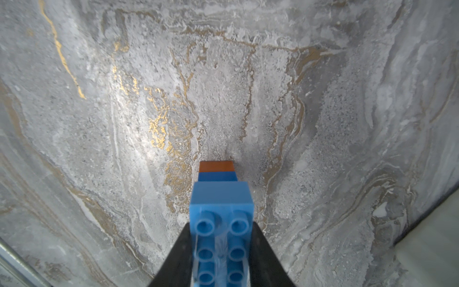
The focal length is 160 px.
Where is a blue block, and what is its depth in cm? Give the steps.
Position in the image: (222, 202)
Opposite edges: (191, 234), (251, 234)
Span in the image = 251 - 191 = 60 px
Physical span ~ 3.0 cm
Depth = focal length * physical span / span in the image = 160 * 3.0 / 60 = 8.0 cm
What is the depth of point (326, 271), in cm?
22.6
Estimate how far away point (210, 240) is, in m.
0.080
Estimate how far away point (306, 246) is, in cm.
20.7
